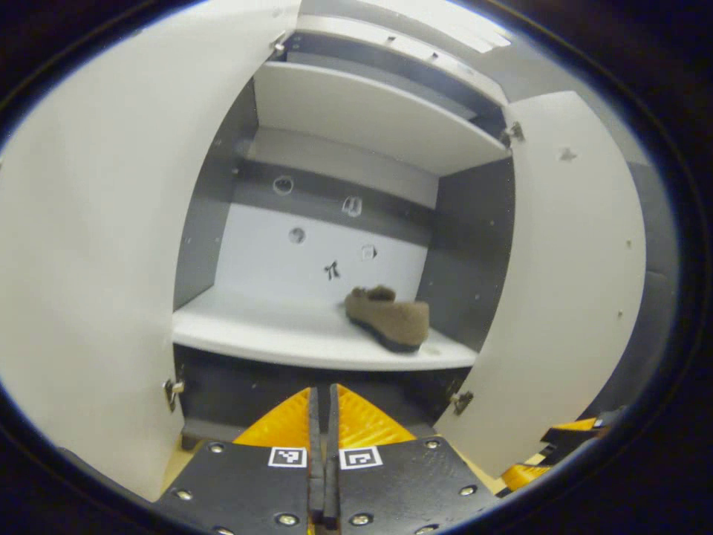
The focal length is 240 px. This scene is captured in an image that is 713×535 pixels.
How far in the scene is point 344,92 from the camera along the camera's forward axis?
303mm

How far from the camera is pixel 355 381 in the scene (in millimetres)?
487

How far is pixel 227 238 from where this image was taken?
0.43 meters

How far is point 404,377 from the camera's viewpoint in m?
0.55

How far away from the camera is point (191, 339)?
22.6 centimetres

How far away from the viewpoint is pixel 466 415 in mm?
361

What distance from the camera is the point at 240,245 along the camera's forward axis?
44.3cm

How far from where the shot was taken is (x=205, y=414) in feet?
0.87

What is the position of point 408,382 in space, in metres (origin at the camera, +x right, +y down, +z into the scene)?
(0.147, 0.328, 0.535)

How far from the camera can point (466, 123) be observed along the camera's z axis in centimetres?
33.4

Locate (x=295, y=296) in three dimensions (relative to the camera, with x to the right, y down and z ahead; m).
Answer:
(-0.133, 0.074, 0.508)
